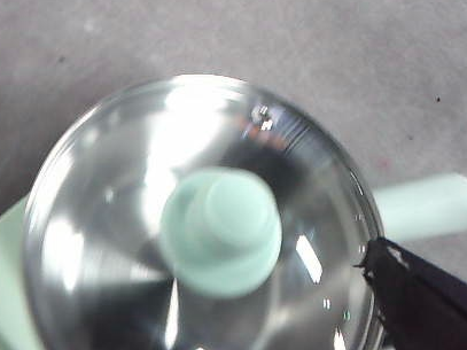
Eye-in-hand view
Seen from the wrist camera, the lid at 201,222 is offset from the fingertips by 0.3 inches to the right.
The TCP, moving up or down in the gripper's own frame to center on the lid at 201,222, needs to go 1.0 inches down.
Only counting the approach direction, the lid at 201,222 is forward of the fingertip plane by 2.3 inches.
